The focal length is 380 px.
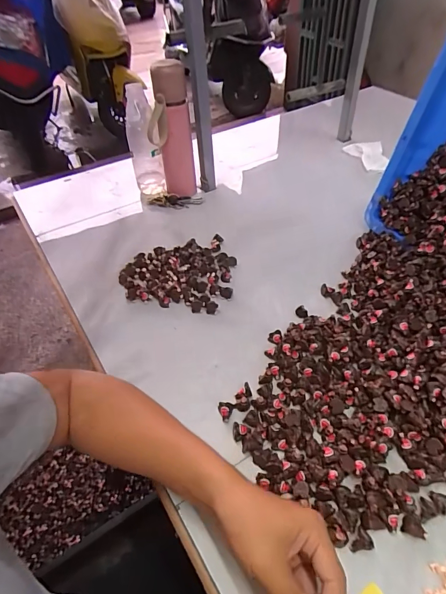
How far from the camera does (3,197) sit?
2534 millimetres

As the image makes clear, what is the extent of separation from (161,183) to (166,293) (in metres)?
0.350

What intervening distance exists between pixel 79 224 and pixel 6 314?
104.8 centimetres

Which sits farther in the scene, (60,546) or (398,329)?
(60,546)

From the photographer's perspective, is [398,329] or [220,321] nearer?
[398,329]

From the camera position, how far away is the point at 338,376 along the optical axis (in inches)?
19.91

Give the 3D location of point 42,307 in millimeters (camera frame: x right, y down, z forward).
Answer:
(-775, 48, 1652)

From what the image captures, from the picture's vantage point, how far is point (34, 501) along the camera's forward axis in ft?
3.465

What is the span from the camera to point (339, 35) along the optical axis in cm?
222.3

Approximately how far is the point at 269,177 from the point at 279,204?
0.127 m

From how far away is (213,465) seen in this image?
1.217 feet

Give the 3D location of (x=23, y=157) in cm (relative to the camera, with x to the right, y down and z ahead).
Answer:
(-126.4, -88.8, 246.0)

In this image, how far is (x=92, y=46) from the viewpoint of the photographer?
7.939 ft

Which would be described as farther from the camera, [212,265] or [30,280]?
[30,280]

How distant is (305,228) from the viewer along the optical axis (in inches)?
34.23

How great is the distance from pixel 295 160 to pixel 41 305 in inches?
48.34

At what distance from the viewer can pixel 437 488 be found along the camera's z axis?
1.357 feet

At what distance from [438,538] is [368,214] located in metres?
0.526

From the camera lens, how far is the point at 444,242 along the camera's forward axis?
1.926 ft

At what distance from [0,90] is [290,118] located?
1837 mm

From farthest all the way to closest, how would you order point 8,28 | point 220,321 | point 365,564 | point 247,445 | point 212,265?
point 8,28
point 212,265
point 220,321
point 247,445
point 365,564

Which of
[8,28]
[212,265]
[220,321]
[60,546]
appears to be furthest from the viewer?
[8,28]

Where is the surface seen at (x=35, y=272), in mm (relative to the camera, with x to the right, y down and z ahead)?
(-883, -117, 1816)
